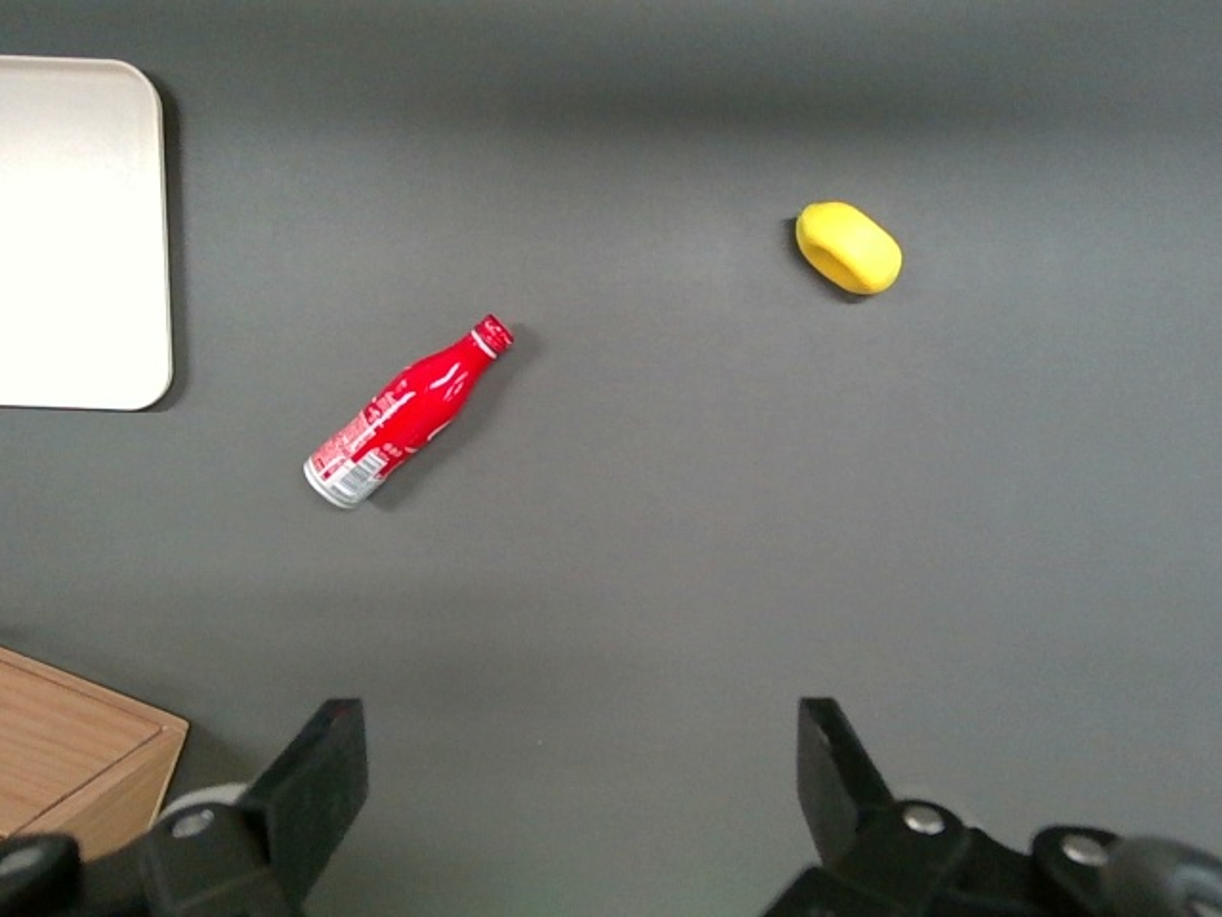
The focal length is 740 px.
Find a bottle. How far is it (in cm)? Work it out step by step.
Position in the image: (422, 400)
Opposite edges: (321, 493), (502, 326)
Apparent size = √((502 - 321)² + (493 - 326)²) = 246 px
Actual size ≈ 18.4 cm
Depth = focal length × actual size / apparent size = 740 × 18.4 / 246 = 55.3 cm
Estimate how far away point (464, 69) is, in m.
0.567
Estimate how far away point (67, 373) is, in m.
0.589
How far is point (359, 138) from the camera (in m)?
0.573
